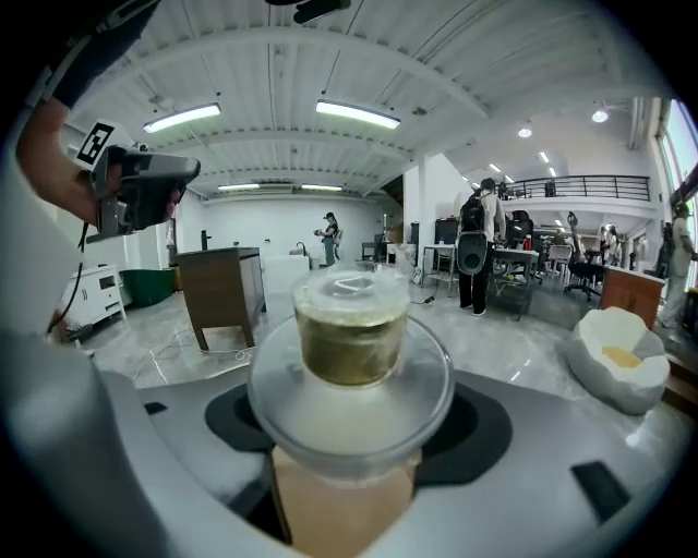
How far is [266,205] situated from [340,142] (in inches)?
138.71

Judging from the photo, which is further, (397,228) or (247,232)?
(247,232)

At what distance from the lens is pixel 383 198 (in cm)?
568.5

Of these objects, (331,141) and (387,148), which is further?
(387,148)

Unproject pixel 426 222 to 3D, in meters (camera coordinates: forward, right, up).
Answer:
(3.012, 1.491, 1.168)

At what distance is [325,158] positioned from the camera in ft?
11.142

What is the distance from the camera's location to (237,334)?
4.276 feet

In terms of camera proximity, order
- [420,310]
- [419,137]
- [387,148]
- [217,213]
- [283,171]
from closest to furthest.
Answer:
1. [420,310]
2. [419,137]
3. [387,148]
4. [283,171]
5. [217,213]

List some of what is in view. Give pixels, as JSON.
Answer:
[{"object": "clear plastic container", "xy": [351, 326]}]

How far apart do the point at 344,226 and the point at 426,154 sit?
3.644 metres

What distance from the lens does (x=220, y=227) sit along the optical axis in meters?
4.585

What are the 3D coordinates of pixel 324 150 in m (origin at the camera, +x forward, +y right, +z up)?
(3.062, -0.615, 2.900)

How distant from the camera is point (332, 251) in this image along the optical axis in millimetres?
4088

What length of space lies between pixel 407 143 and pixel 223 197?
5615 millimetres

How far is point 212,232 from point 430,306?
6.644 metres

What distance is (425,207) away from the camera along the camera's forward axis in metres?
2.932

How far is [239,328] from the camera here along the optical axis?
1406mm

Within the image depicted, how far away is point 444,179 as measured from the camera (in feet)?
12.304
